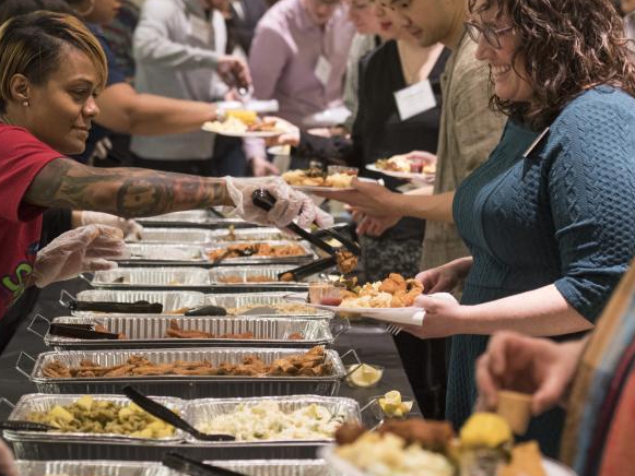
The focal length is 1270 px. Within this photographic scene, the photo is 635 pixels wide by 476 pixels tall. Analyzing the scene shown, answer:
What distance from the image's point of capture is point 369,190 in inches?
120

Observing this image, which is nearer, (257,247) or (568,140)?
(568,140)

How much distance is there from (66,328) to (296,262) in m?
1.05

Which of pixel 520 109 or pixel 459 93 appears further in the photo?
pixel 459 93

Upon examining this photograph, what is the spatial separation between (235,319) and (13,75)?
2.42 ft

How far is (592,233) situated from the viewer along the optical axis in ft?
6.70

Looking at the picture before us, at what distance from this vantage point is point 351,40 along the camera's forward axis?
239 inches

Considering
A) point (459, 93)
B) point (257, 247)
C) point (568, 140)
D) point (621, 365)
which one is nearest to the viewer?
point (621, 365)

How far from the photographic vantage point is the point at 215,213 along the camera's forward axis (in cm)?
445

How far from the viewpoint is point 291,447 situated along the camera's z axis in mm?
1896

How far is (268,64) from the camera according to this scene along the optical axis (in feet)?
19.2

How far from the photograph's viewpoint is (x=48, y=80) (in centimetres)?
243

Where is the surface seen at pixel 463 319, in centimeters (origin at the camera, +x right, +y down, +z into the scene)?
(24, 13, 210)

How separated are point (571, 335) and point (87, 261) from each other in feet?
4.04

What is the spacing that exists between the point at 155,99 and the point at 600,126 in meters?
2.45

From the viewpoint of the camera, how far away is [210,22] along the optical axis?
19.1 feet

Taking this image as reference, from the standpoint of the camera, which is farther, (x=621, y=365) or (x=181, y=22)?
(x=181, y=22)

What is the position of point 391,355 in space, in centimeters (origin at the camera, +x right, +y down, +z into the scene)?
(15, 24, 259)

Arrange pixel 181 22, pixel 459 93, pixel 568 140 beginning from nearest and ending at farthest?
1. pixel 568 140
2. pixel 459 93
3. pixel 181 22

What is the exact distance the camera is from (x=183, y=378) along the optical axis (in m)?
2.30

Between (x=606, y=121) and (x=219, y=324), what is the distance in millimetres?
1054

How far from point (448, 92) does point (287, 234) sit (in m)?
0.93

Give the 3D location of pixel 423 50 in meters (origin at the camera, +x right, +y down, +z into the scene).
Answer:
(0.34, -0.59, 4.03)
